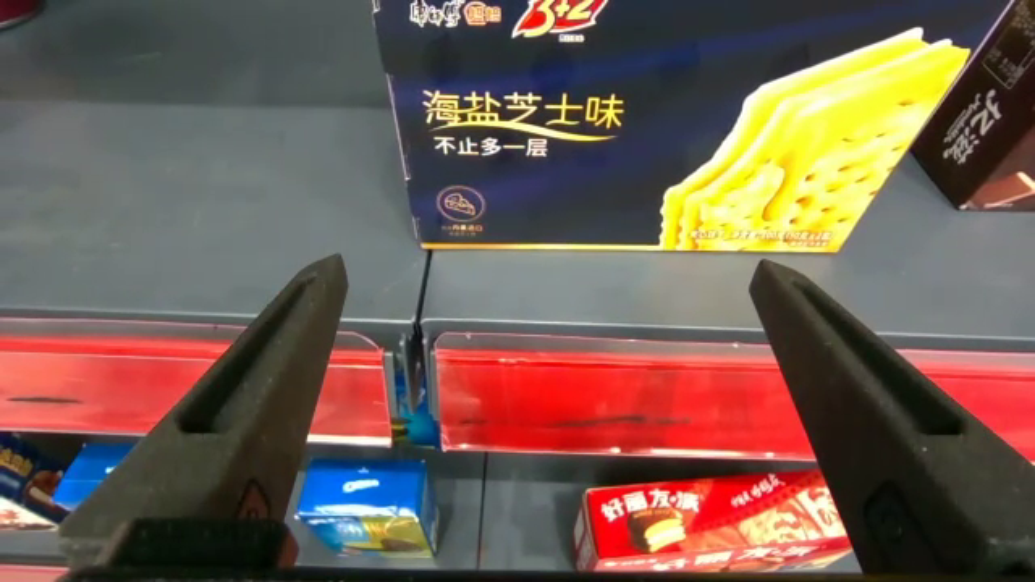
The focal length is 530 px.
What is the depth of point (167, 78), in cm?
27.7
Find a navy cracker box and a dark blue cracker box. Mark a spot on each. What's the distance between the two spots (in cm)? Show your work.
Navy cracker box: pixel (620, 123), depth ≈ 16.2 cm
Dark blue cracker box: pixel (29, 471), depth ≈ 44.2 cm
Offset in the image plane ≈ 48.4 cm
Depth offset = 44.2 - 16.2 = 28.0 cm
Straight-line distance = √(offset in the image plane² + depth offset²) = √(48.4² + 28.0²) = 55.9 cm
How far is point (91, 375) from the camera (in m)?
0.19
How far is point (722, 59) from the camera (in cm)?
14.6
